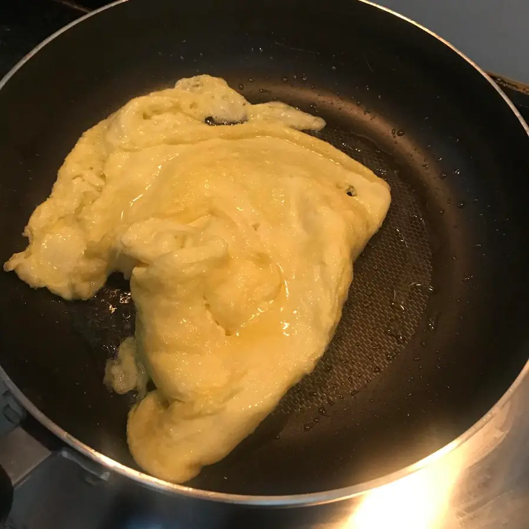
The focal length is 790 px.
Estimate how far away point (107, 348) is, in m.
0.346
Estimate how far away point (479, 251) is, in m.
0.379
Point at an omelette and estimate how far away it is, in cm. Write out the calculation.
Location: (207, 257)
Opposite edges: (189, 478), (216, 78)
Span in the image = √((216 - 189)² + (478 - 78)²) = 401 px
Real span ≈ 17.5 cm
Distance = focal length · real span / span in the image = 790 · 17.5 / 401 = 34.5 cm
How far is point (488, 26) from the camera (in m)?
0.400
